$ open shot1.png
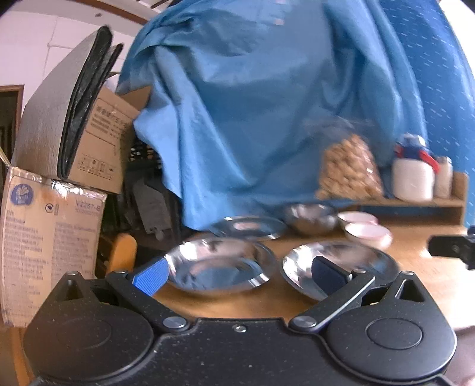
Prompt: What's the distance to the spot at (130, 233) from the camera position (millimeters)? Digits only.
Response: 608

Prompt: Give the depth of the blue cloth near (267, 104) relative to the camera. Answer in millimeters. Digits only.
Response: 487

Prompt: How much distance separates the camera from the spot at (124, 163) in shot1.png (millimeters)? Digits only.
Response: 430

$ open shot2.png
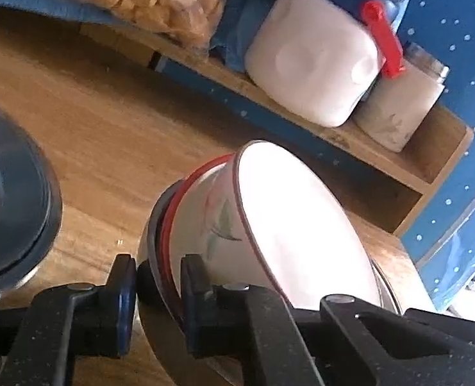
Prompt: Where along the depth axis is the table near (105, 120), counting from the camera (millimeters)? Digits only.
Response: 370

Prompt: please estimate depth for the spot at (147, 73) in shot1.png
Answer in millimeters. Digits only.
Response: 466

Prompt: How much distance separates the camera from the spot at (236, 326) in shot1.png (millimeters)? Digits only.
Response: 58

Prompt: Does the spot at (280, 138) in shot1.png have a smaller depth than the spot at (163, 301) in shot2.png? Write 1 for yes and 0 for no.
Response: 0

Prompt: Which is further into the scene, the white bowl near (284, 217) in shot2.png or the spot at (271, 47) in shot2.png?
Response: spot at (271, 47) in shot2.png

